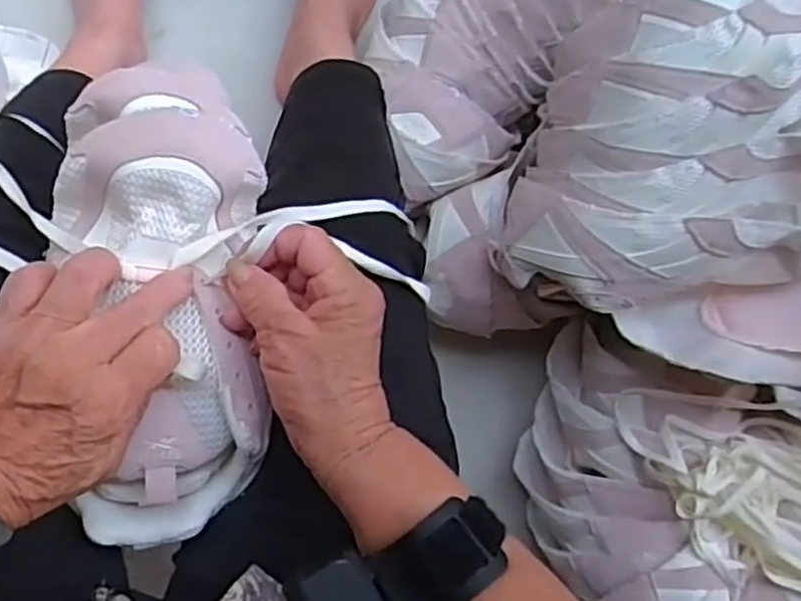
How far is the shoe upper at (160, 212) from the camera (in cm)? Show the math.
Endpoints: (157, 65), (163, 544)
Actual size ~ 24.9 cm
Apparent size = sqrt((163 - 157)**2 + (544 - 65)**2) = 479 px
Focal length ~ 730 px
Distance from the camera = focal length * actual size / apparent size = 730 * 24.9 / 479 = 37.9 cm
